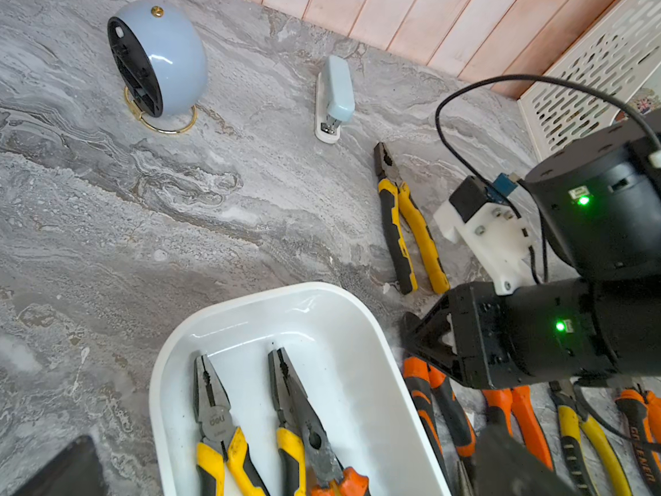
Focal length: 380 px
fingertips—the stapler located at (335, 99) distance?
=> 36.3 cm
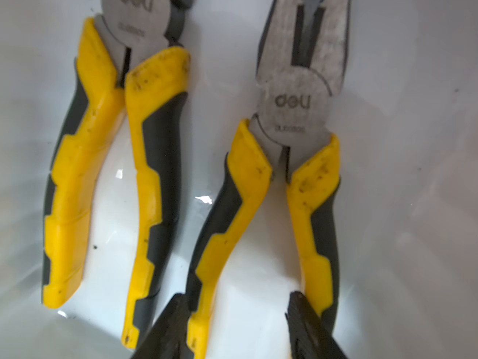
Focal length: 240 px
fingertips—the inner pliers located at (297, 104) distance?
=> 7.4 cm
